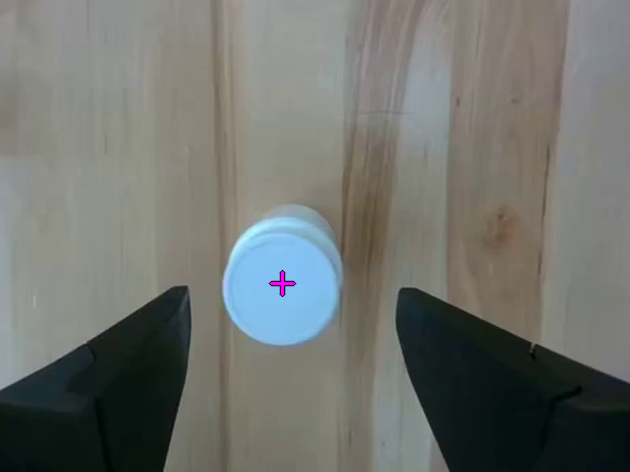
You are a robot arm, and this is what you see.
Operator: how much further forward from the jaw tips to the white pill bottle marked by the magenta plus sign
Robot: ~26 millimeters
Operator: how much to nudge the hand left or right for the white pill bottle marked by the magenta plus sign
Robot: 2 millimeters to the left
